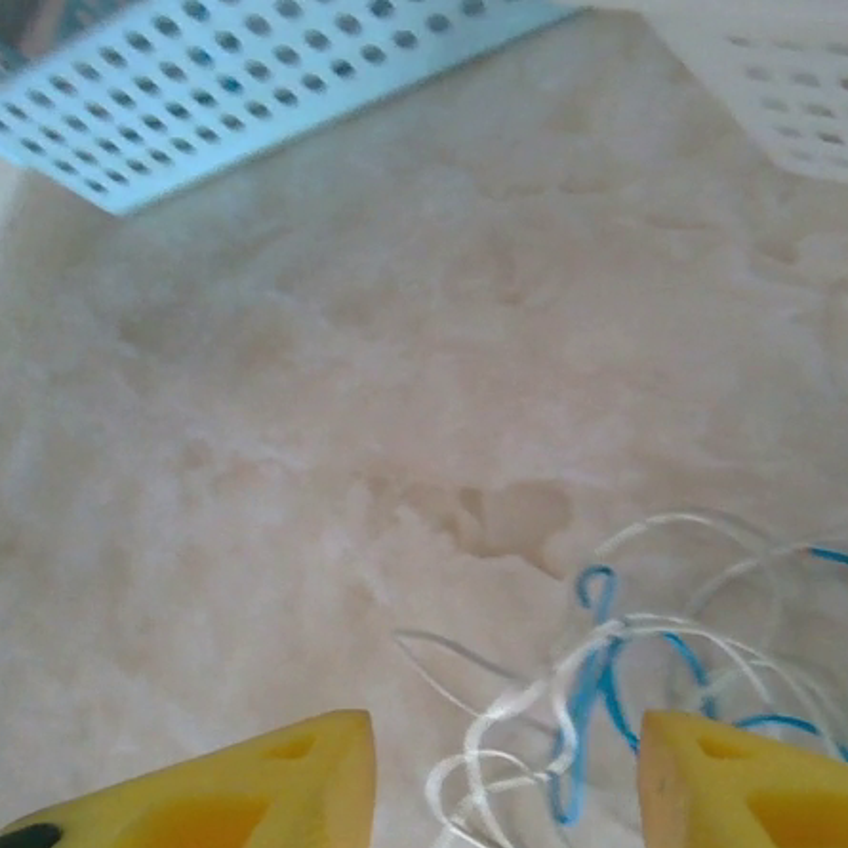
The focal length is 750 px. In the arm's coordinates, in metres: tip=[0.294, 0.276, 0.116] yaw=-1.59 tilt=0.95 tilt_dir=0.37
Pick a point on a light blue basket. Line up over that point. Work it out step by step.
Light blue basket: pixel (157, 94)
Going straight down, the gripper lands at: (708, 762)
Gap right in the image ≈ -0.182 m
Gap up in the image ≈ 0.255 m
Image right, in the arm's axes = (cos(yaw), sin(yaw)) = (cos(-1.59), sin(-1.59)) = (-0.019, -1.000)
Image up, in the arm's axes = (-sin(yaw), cos(yaw)) = (1.000, -0.019)
Move = gap right × image right + gap up × image up = -0.182 × (-0.019, -1.000) + 0.255 × (1.000, -0.019) = (0.258, 0.177) m
New position = tip + move = (0.294, 0.276) + (0.258, 0.177) = (0.552, 0.453) m
Distance to move = √(0.258² + 0.177²) = 0.313 m
Lined up before the move (within 0.02 m)? 0.313 ≥ 0.02, so no
